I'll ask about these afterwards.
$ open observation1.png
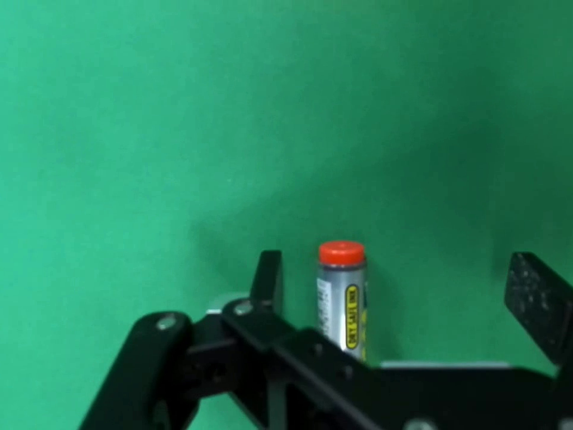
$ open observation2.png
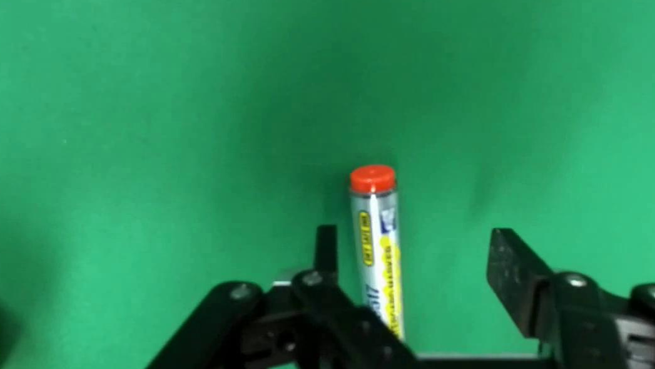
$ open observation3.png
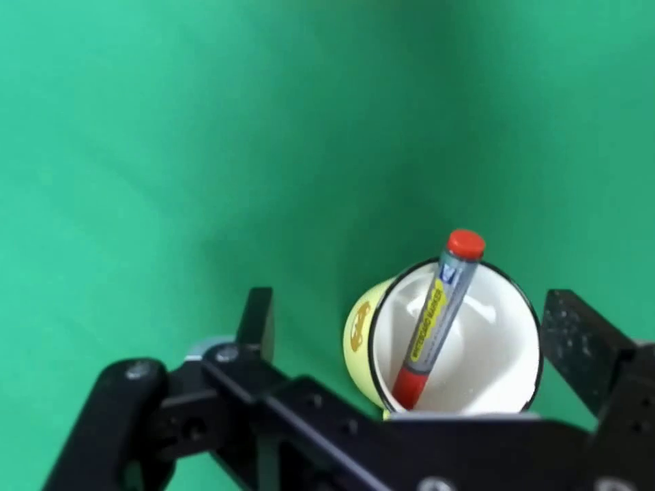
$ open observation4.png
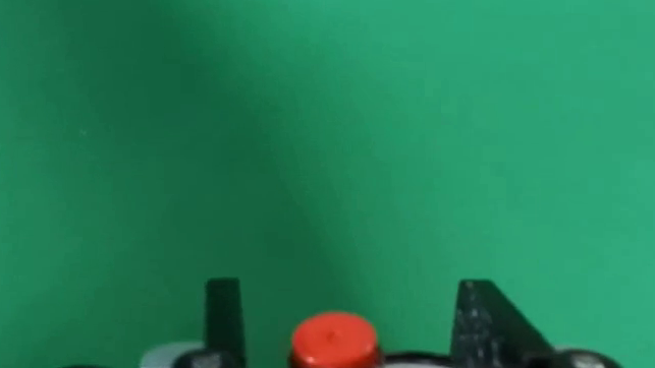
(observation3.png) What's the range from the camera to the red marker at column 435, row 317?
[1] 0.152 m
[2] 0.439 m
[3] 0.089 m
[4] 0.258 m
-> 4
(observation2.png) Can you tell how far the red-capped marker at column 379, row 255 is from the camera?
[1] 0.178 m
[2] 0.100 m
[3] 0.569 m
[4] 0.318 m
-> 1
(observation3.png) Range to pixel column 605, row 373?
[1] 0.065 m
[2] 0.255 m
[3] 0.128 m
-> 3
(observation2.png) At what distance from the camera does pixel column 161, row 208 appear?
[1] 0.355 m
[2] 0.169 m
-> 2
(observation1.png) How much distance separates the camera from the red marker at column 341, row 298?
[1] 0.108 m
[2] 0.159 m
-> 2
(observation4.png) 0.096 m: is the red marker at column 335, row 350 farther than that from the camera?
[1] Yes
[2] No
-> 1
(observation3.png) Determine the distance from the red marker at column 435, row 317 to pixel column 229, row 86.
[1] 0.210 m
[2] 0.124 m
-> 1
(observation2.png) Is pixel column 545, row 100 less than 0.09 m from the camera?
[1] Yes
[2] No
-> 2
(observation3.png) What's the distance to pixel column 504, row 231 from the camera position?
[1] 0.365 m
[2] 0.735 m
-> 1
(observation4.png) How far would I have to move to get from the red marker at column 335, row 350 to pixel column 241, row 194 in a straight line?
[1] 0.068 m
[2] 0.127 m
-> 2
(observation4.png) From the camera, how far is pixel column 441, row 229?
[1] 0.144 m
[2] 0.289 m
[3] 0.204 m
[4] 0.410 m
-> 2
